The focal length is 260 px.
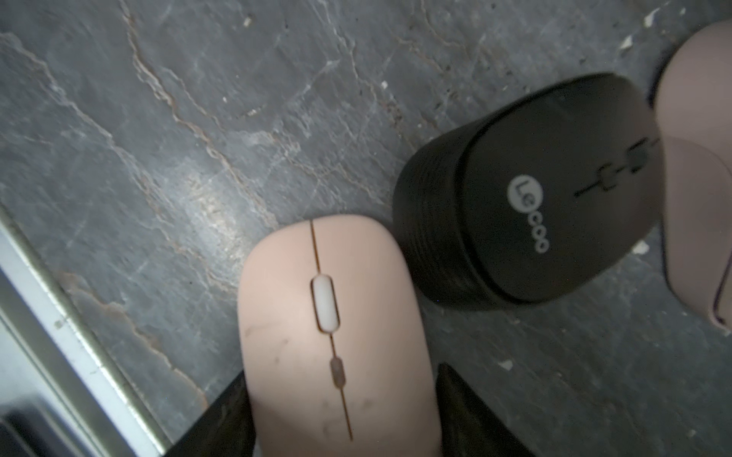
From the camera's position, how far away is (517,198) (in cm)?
6.7

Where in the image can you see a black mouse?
(526, 206)

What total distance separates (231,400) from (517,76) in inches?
5.72

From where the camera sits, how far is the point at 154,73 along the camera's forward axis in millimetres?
89

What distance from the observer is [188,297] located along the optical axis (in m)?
0.094

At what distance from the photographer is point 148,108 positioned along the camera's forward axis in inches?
3.54

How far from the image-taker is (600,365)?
108 millimetres

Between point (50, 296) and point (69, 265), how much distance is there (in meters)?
0.012

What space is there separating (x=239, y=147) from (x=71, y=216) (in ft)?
0.205

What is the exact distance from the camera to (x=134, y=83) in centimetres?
8.9

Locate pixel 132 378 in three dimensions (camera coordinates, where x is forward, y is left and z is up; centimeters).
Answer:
(9.4, 8.1, -5.1)

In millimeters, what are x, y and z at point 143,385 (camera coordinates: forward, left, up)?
(95, 77, -54)

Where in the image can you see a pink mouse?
(329, 316)

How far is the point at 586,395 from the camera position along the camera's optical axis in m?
0.108

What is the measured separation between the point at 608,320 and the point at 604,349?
0.012 metres

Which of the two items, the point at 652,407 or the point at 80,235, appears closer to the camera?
the point at 80,235

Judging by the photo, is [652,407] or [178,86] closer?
[178,86]

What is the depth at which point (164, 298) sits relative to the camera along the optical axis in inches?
3.68
